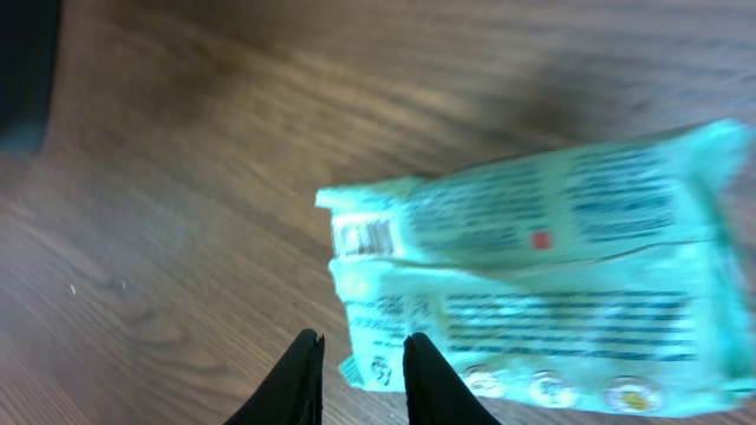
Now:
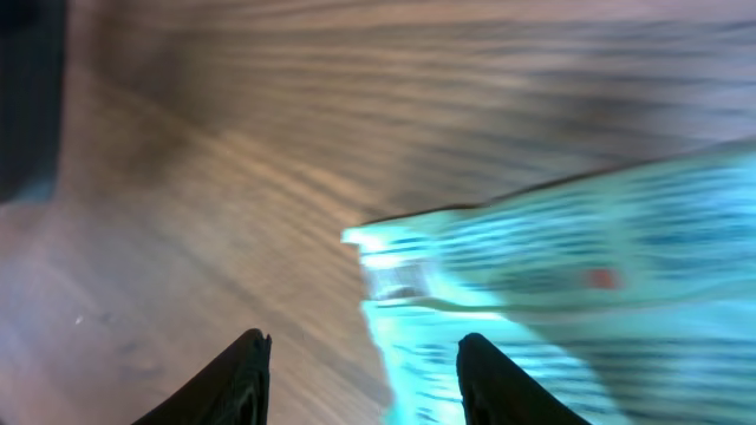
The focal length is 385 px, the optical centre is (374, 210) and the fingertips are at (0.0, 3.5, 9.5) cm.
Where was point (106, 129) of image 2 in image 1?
[122, 62]
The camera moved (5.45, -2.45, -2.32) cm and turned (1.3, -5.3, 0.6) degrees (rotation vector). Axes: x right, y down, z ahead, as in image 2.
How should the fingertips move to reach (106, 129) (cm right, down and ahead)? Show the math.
Same point in image 1: (122, 62)
Lens distortion: small
With the camera's turn undone = (122, 62) rotated by (-1.3, 5.3, -0.6) degrees = (170, 82)
Disparity in x = 170 - 106 = 64 px
Pixels from centre = 170 - 374 = -204 px
Depth = (focal length * move right - pixels from centre * move ahead) / disparity = (385 * 5.45 - (-204) * (-2.32)) / 64 = (2098.25 - 473.28) / 64 = 1624.97 / 64 = 25.4 cm
Right of the camera ~ -17.9 cm
Down from the camera ~ -5.5 cm
From the fingertips = (right, down, depth) - fingertips = (-17.9, -5.5, 25.4) - (0.0, 3.5, 9.5) = (-17.9, -9.0, 15.9) cm
Would the fingertips close on that exact spot? no
